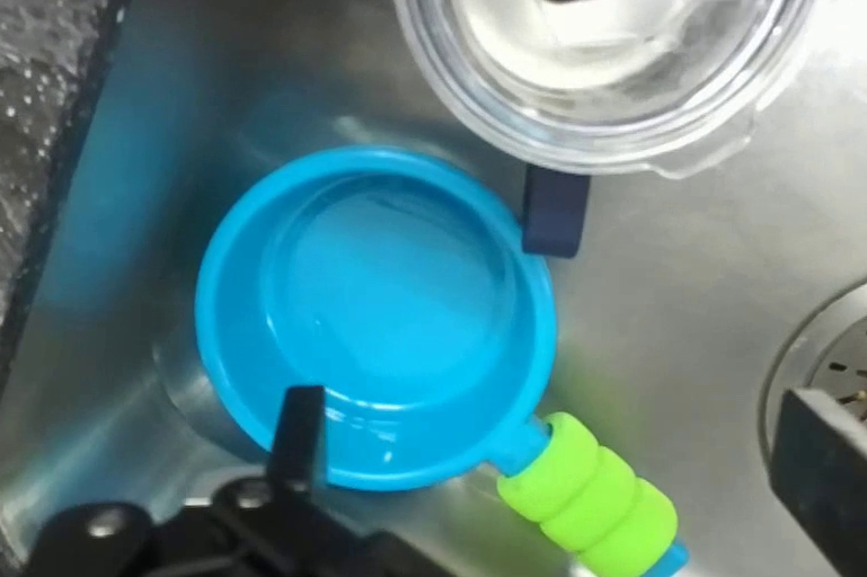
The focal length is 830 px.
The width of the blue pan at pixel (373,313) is 4.7 inches.
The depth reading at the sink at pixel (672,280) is 11.8 inches.
